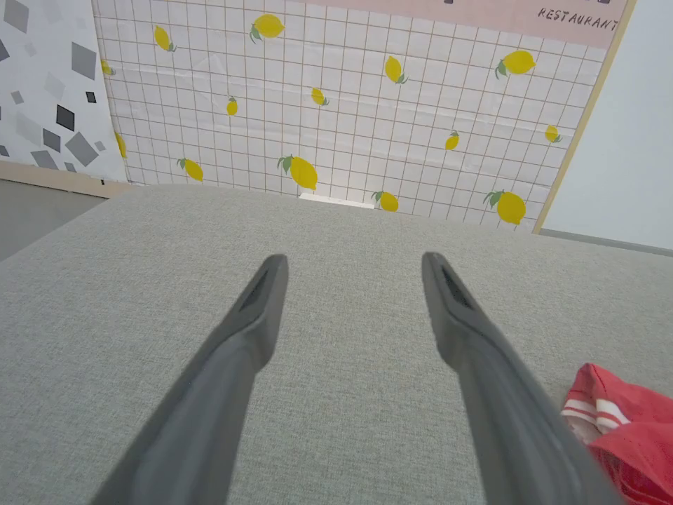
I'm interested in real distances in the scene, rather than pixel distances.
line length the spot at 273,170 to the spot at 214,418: 989 mm
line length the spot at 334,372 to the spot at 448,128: 790 mm
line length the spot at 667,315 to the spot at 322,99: 800 mm
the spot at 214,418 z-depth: 64 mm
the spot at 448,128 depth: 854 mm
